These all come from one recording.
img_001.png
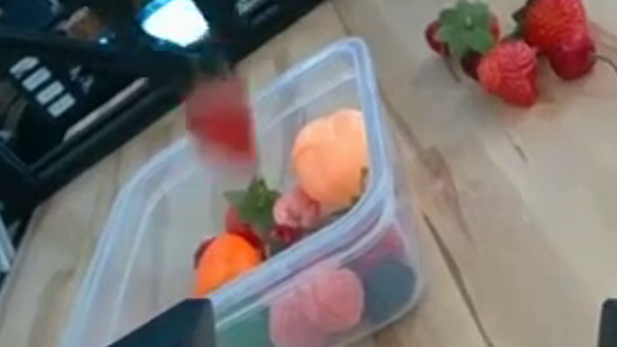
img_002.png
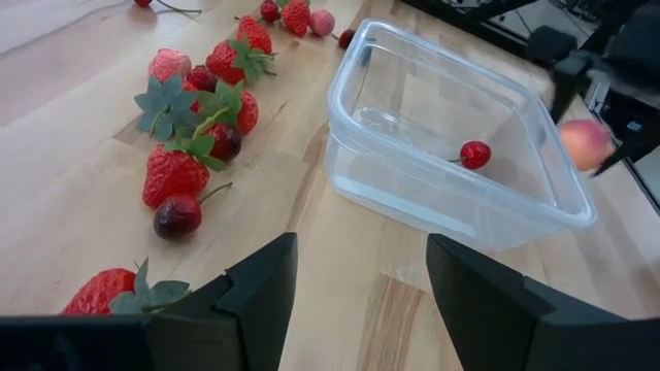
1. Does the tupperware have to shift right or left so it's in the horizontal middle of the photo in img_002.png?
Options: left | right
left
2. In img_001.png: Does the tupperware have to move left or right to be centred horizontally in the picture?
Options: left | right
right
